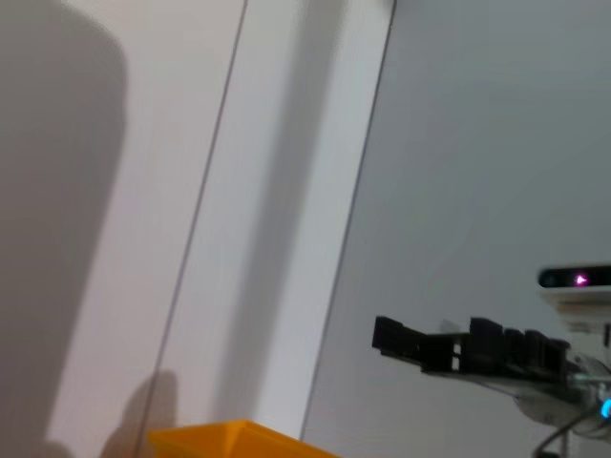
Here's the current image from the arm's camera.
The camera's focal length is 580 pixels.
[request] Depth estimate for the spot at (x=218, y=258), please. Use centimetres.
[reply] The spot at (x=218, y=258) appears at a camera distance of 51.1 centimetres.
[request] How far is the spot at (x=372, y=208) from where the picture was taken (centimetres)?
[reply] The spot at (x=372, y=208) lies at roughly 71.0 centimetres from the camera.
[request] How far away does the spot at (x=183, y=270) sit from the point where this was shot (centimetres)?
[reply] The spot at (x=183, y=270) is at a depth of 47.6 centimetres.
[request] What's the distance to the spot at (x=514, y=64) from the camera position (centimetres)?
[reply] The camera is separated from the spot at (x=514, y=64) by 66.7 centimetres.
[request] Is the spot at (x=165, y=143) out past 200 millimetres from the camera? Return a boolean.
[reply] True
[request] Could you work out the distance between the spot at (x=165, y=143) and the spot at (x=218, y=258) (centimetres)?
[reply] The direct distance between the spot at (x=165, y=143) and the spot at (x=218, y=258) works out to 11.6 centimetres.
